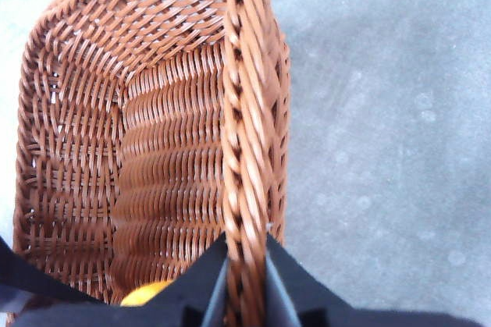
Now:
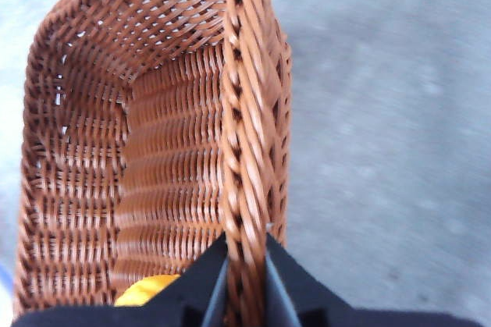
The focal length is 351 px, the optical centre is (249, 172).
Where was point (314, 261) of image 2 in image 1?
hidden
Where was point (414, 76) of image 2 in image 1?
[409, 103]
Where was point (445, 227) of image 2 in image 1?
[448, 259]
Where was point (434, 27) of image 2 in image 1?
[428, 54]
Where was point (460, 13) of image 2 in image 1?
[453, 39]
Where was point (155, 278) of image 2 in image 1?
out of view
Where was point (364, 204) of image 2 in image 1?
[363, 236]
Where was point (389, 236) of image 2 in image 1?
[391, 270]
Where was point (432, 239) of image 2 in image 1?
[434, 273]
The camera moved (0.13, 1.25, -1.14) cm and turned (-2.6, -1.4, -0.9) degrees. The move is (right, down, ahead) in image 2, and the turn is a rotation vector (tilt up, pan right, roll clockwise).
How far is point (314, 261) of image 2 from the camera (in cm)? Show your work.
Match in image 1: hidden, so can't triangulate
Estimated depth ≈ 29.4 cm
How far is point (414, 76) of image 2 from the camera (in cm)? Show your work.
Match in image 1: (409, 103)
Lens distortion: small
Corrected for the turn = (409, 103) rotated by (2.6, 1.4, 0.9) degrees = (422, 88)
Shift in y = 88 - 76 = 12 px
Pixels from centre = 88 - 172 = -84 px
Depth = (focal length * move down - pixels from centre * move ahead) / shift = (351 * 1.25 - (-84) * (-1.14)) / 12 = (438.75 - 95.76) / 12 = 342.99 / 12 = 28.6 cm
